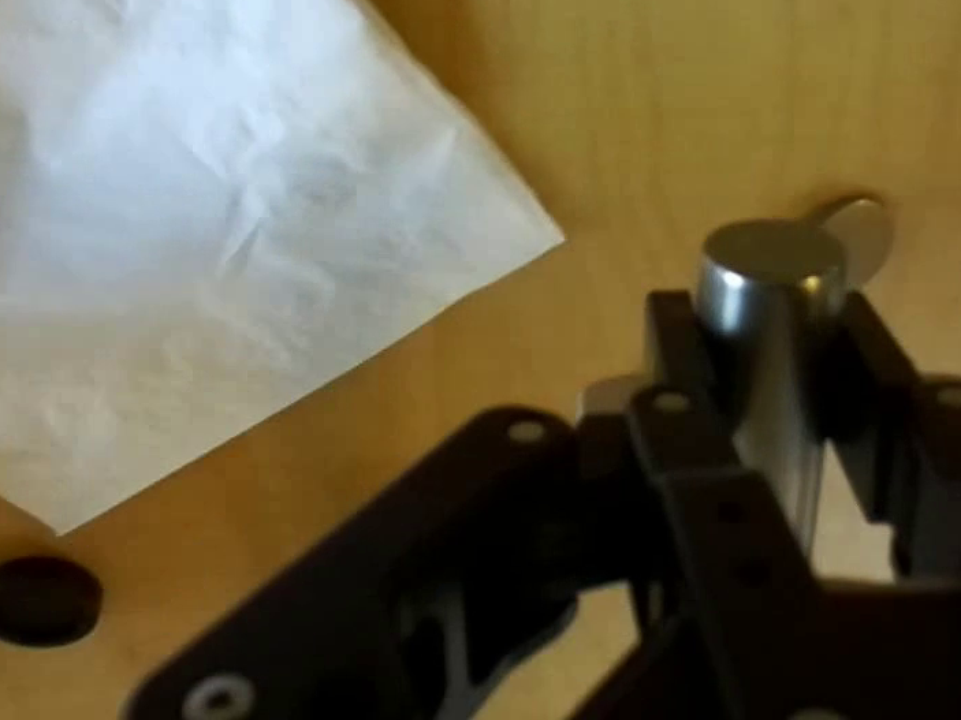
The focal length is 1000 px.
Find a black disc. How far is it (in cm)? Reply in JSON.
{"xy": [38, 600], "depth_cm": 27.7}
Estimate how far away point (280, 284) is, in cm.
23.2
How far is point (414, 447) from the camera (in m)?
0.27
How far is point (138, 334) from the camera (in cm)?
23.5
